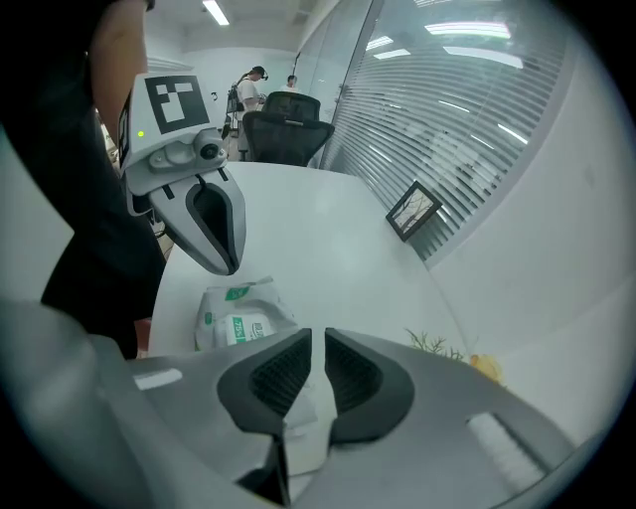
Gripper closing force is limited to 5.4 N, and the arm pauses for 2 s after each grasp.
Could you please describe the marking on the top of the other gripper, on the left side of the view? It has a black square marker with a blocky white pattern inside it.
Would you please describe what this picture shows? A fisheye view from a gripper shows a white table with a white and green soft packet, another gripper held by a person in dark clothes, a framed picture, and people and dark mesh-backed seating in the background of an office.
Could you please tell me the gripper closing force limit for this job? The gripper closing force is limited to 5.4 N.
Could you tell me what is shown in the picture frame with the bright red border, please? The frame's border is black, not red.
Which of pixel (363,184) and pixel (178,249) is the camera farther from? Pixel (363,184), it's more distant.
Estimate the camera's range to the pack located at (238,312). Roughly 0.171 metres from the viewpoint.
